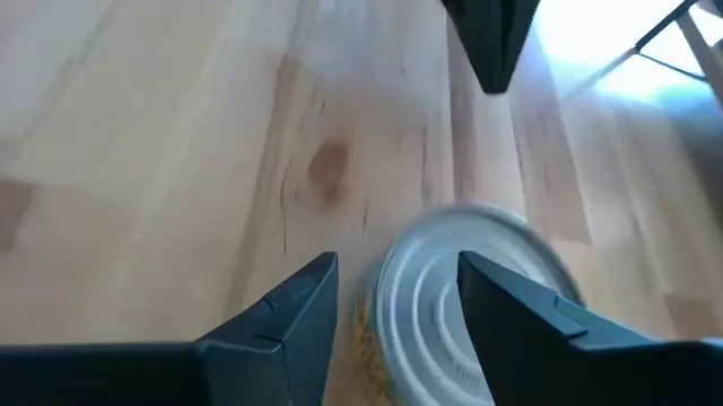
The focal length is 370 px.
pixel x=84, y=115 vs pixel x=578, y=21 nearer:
Pixel x=84, y=115.
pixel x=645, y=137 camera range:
28 cm.
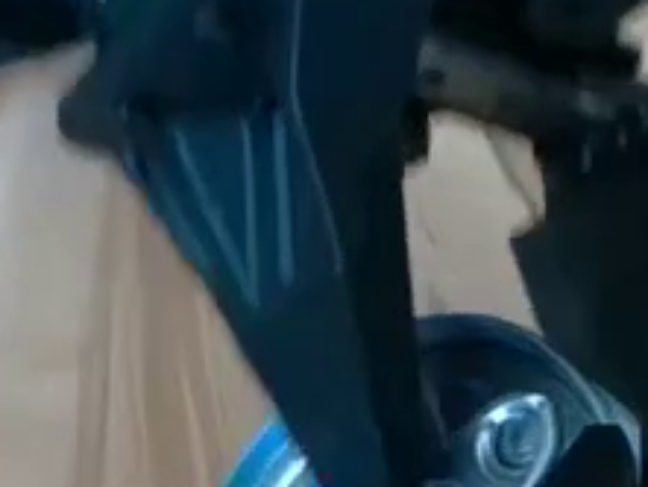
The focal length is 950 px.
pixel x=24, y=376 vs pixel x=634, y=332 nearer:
Pixel x=634, y=332.
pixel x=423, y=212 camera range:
32 cm.
